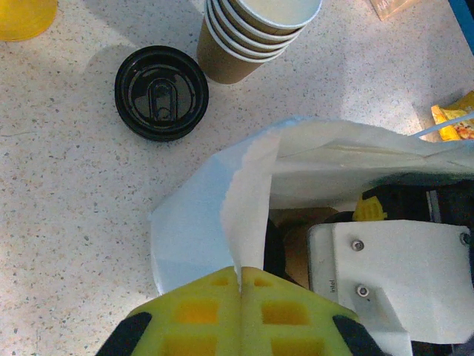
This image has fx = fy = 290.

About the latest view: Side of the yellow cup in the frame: left.
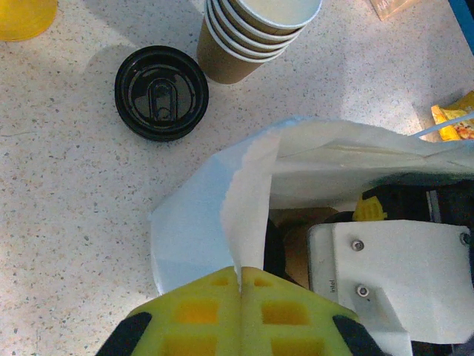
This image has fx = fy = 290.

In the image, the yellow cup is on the left.
